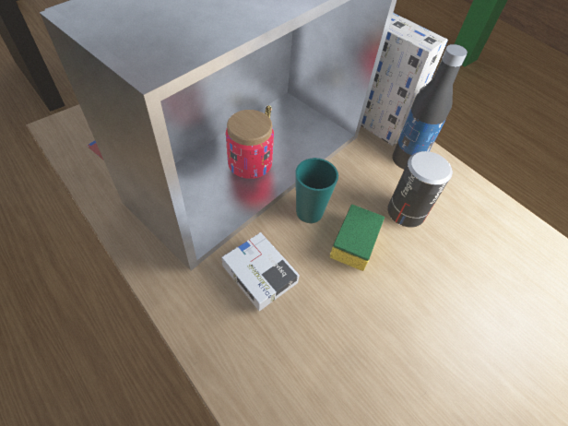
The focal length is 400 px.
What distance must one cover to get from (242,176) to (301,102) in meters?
0.241

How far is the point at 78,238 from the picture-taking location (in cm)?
158.5

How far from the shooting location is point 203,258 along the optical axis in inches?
24.25

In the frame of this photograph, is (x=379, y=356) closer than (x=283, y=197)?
Yes

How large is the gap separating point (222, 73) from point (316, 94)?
0.684 feet

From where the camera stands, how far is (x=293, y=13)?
1.444 ft

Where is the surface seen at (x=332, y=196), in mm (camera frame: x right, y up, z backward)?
(85, 29, -710)

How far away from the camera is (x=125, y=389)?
1278mm

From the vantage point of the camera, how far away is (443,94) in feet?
2.063

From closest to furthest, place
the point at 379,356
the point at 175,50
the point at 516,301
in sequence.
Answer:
the point at 175,50 < the point at 379,356 < the point at 516,301

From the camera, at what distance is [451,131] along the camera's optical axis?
2.093 metres

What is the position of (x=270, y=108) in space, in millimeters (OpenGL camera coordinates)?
(-27, 208, -797)

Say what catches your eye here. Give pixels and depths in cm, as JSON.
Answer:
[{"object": "cup", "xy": [316, 179], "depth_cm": 65.4}, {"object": "can", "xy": [419, 188], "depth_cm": 59.9}, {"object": "jar", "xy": [249, 144], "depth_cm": 63.4}, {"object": "sponge", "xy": [357, 237], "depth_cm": 61.6}]

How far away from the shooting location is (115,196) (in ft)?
2.232

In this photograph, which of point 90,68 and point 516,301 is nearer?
point 90,68

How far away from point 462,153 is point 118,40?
6.320 feet

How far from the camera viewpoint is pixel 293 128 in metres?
0.786

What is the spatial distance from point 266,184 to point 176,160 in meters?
0.166
